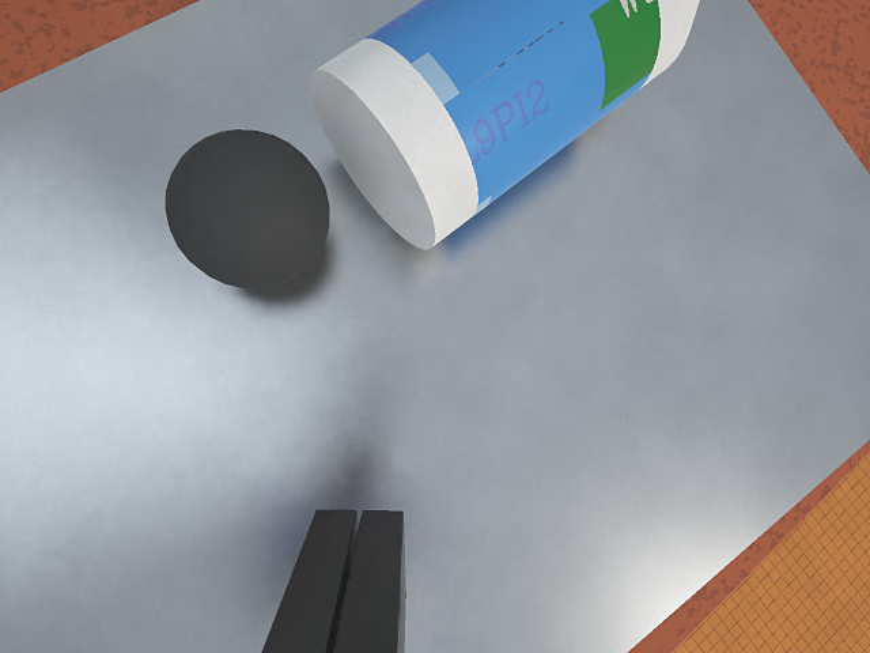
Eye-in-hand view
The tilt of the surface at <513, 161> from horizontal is 63°.
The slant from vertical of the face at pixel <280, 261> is 25°.
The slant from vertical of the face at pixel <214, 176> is 78°.
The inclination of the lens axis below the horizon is 79°.
